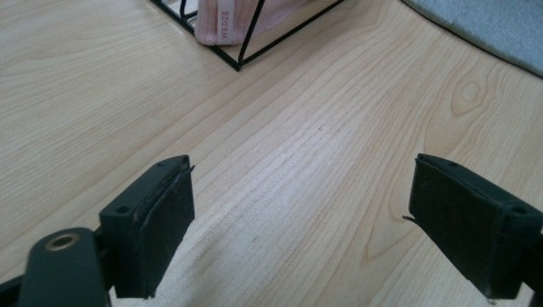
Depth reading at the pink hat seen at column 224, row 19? 17.9 centimetres.
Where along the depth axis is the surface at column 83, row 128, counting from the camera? 16.1 centimetres.
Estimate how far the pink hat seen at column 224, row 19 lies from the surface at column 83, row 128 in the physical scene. 10.9 centimetres.
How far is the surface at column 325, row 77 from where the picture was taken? 20.1 centimetres.
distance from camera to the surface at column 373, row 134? 18.1 centimetres.
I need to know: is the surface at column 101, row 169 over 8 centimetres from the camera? Yes.
